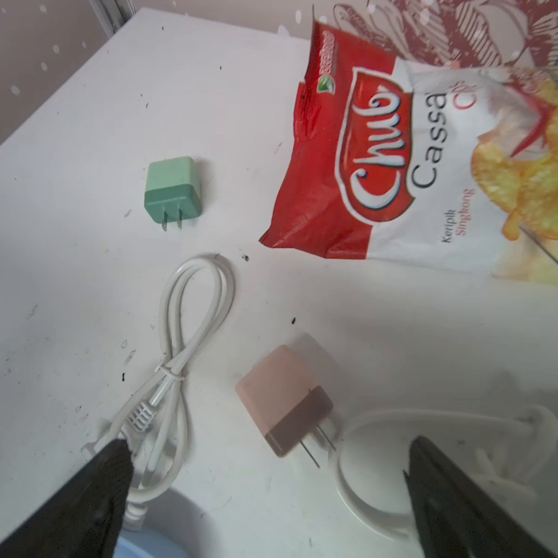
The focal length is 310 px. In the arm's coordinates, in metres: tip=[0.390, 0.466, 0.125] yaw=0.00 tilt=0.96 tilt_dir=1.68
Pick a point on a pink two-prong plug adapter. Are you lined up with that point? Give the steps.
Pink two-prong plug adapter: pixel (279, 395)
Going straight down, the gripper lands at: (291, 451)
Error right in the image: about -0.005 m
Error up in the image: about 0.027 m
Image right, in the arm's axes = (cos(yaw), sin(yaw)) = (cos(0.00), sin(0.00)) = (1.000, 0.000)
Image up, in the arm's axes = (-sin(yaw), cos(yaw)) = (0.000, 1.000)
Move = error right * image right + error up * image up = -0.005 * (1.000, 0.000) + 0.027 * (0.000, 1.000) = (-0.005, 0.027) m
New position = tip + move = (0.390, 0.466) + (-0.005, 0.027) = (0.385, 0.493) m
Length of the move = sqrt((-0.005)^2 + 0.027^2) = 0.027 m
Lined up (within 0.02 m)? 0.027 >= 0.02, so no
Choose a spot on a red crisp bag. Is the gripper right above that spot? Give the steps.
Red crisp bag: pixel (453, 169)
Going straight down, the gripper lands at: (291, 451)
Error right in the image: about 0.117 m
Error up in the image: about 0.155 m
Image right, in the arm's axes = (cos(yaw), sin(yaw)) = (cos(0.00), sin(0.00)) = (1.000, 0.000)
Image up, in the arm's axes = (-sin(yaw), cos(yaw)) = (0.000, 1.000)
Move = error right * image right + error up * image up = 0.117 * (1.000, 0.000) + 0.155 * (0.000, 1.000) = (0.117, 0.155) m
New position = tip + move = (0.390, 0.466) + (0.117, 0.155) = (0.507, 0.621) m
Length of the move = sqrt(0.117^2 + 0.155^2) = 0.194 m
Lined up (within 0.02 m)? 0.194 >= 0.02, so no
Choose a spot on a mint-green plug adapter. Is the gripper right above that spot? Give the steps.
Mint-green plug adapter: pixel (172, 193)
Going straight down, the gripper lands at: (291, 451)
Error right in the image: about -0.088 m
Error up in the image: about 0.173 m
Image right, in the arm's axes = (cos(yaw), sin(yaw)) = (cos(0.00), sin(0.00)) = (1.000, 0.000)
Image up, in the arm's axes = (-sin(yaw), cos(yaw)) = (0.000, 1.000)
Move = error right * image right + error up * image up = -0.088 * (1.000, 0.000) + 0.173 * (0.000, 1.000) = (-0.088, 0.173) m
New position = tip + move = (0.390, 0.466) + (-0.088, 0.173) = (0.302, 0.639) m
Length of the move = sqrt((-0.088)^2 + 0.173^2) = 0.194 m
Lined up (within 0.02 m)? 0.194 >= 0.02, so no
